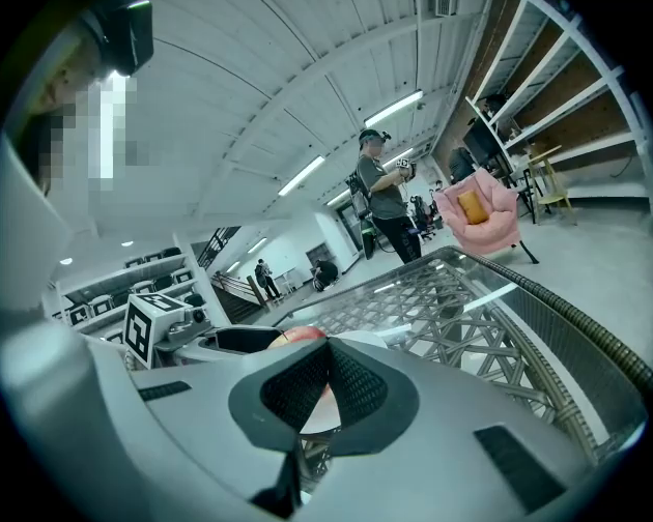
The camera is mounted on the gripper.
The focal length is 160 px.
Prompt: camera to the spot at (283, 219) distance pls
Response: 4.89 m.

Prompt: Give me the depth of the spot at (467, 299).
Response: 0.17 m.

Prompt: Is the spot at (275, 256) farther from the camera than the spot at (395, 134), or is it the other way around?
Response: The spot at (275, 256).

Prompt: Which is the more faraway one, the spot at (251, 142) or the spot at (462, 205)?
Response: The spot at (251, 142).

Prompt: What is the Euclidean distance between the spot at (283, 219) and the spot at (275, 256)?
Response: 1.30 m.

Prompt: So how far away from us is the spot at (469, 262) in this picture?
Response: 0.24 m.

